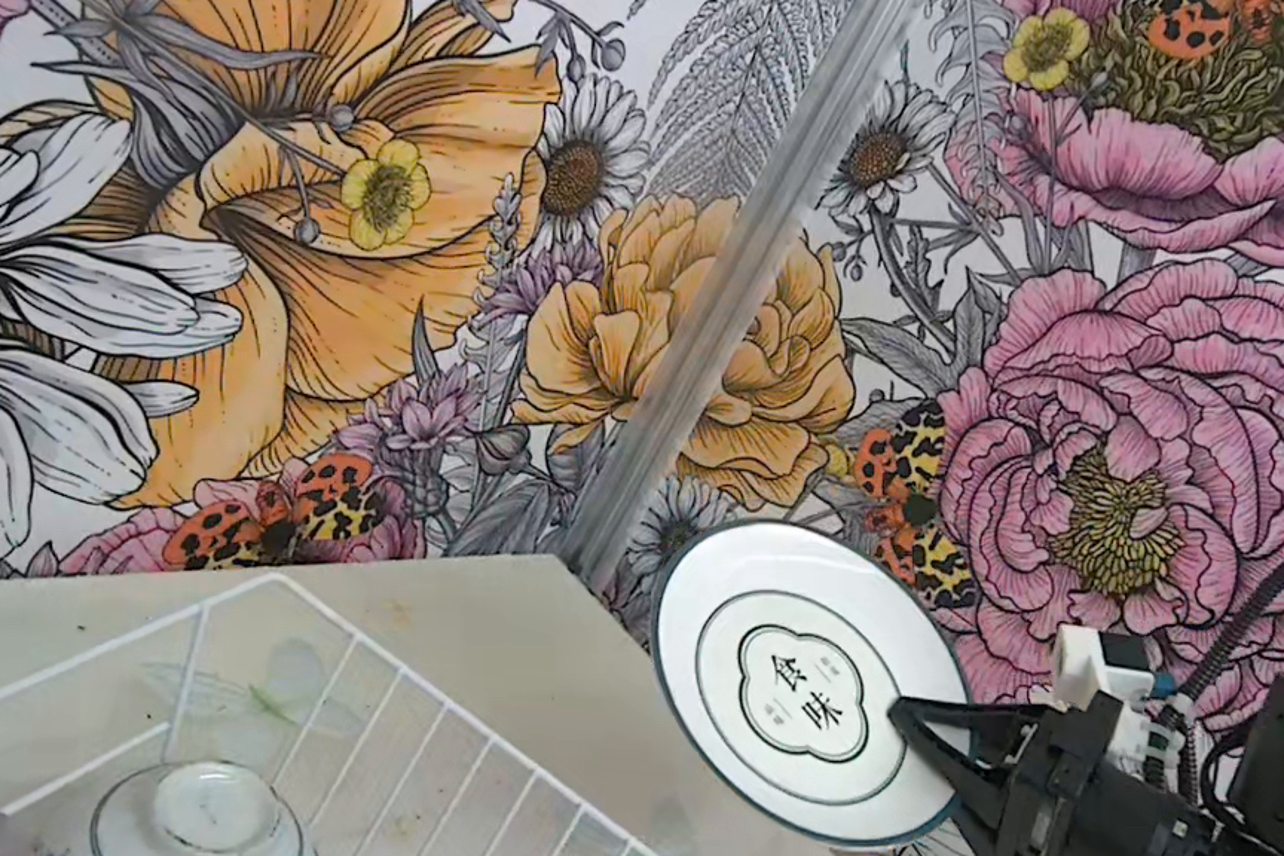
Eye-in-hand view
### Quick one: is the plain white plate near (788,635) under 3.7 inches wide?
No

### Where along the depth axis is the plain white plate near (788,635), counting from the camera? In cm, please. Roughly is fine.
53 centimetres, roughly.

